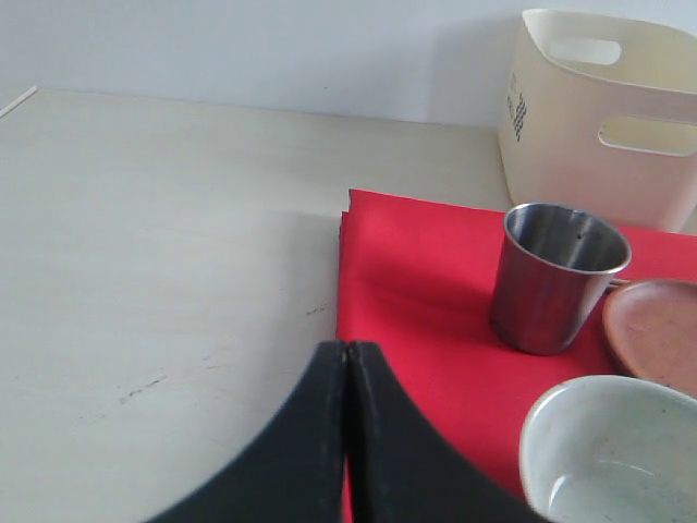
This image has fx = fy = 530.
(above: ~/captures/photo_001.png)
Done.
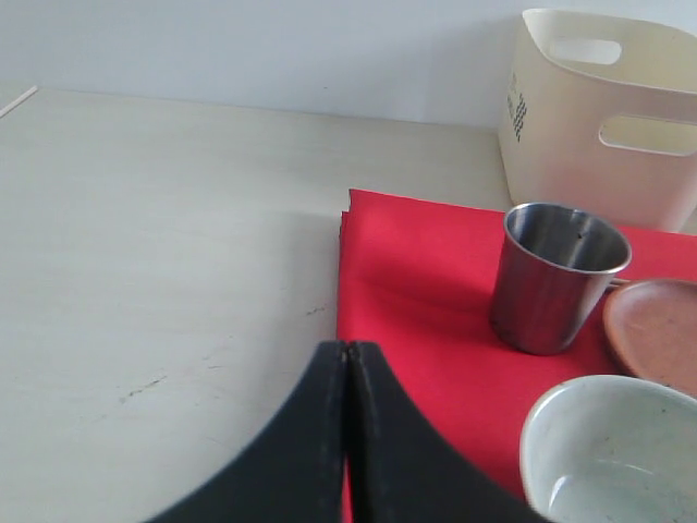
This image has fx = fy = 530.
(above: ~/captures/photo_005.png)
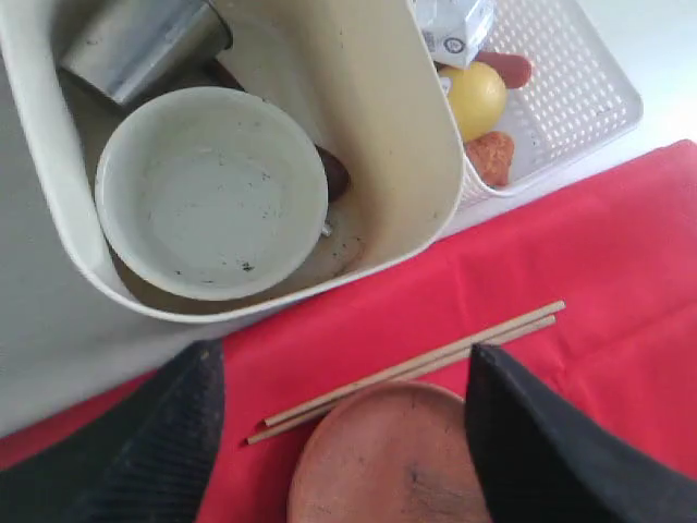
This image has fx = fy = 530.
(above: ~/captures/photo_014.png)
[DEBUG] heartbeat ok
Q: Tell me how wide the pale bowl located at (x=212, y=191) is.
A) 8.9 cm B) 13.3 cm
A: B)
